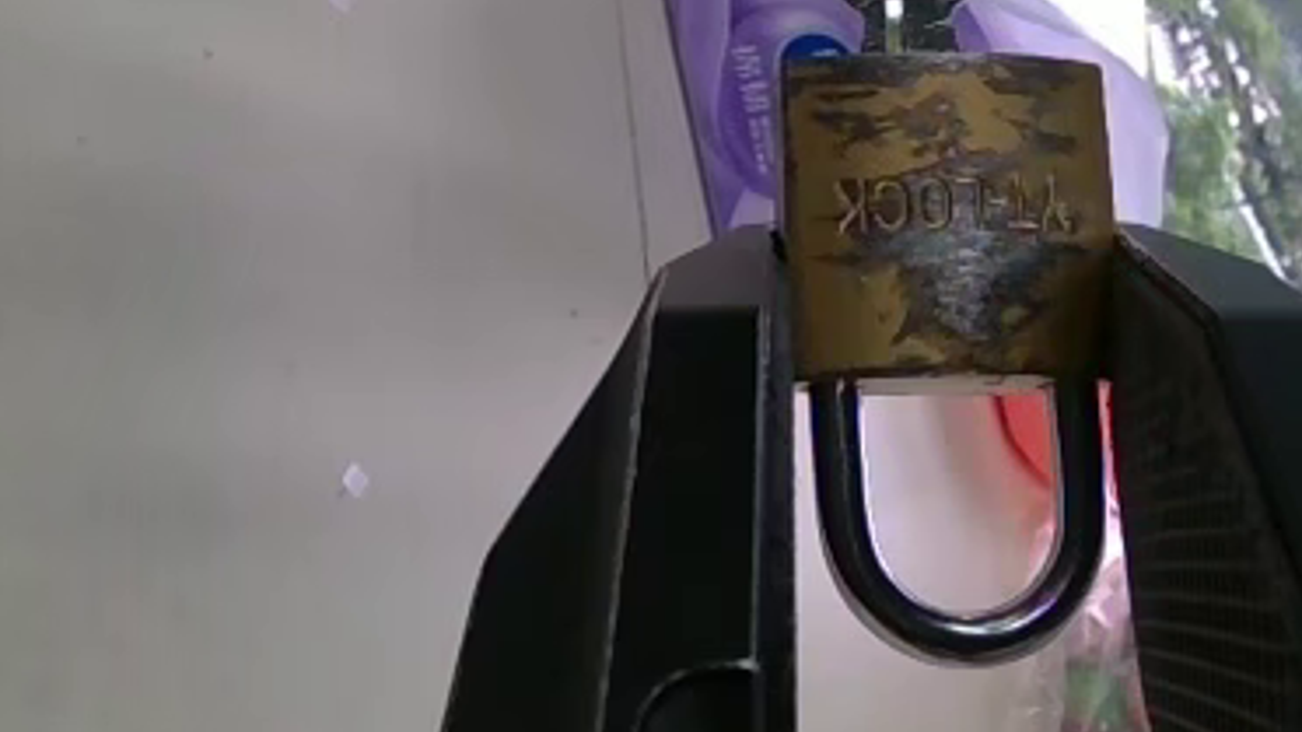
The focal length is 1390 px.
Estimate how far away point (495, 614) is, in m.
0.064
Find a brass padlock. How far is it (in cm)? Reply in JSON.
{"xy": [950, 229], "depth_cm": 9.8}
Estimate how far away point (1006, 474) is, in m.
0.417
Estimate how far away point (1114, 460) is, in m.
0.098
